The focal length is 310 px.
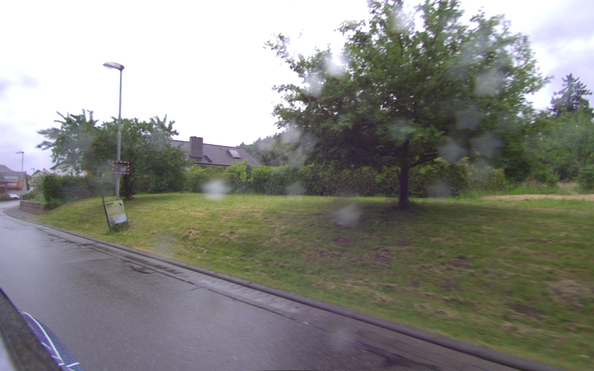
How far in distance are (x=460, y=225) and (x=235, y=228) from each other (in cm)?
567

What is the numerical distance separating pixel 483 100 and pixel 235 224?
6.89 meters

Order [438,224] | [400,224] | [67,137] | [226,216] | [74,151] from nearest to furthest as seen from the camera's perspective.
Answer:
[438,224]
[400,224]
[226,216]
[74,151]
[67,137]

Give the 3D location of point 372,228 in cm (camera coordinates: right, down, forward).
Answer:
(181, 96, 698)

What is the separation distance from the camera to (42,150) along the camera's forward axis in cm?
1671

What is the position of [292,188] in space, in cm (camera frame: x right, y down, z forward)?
(-1, 24, 1800)

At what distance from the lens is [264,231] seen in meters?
8.17

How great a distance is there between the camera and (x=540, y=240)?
197 inches

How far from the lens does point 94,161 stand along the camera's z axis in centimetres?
1598

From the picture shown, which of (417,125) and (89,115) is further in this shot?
(89,115)

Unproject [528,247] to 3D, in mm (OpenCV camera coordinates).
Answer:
(3718, 969, 4851)

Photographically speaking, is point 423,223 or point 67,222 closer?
point 423,223

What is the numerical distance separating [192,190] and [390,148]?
21.6m

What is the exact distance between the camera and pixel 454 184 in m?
12.3

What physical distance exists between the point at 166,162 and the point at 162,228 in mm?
7554

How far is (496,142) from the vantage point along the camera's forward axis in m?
6.54

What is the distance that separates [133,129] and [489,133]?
59.9 ft

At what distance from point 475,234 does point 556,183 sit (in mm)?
17093

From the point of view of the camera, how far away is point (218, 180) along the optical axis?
968 inches

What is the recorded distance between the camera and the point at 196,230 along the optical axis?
31.4 feet

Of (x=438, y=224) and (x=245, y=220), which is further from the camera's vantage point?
(x=245, y=220)

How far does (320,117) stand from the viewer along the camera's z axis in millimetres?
7230

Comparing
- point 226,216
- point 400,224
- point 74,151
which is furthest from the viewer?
point 74,151
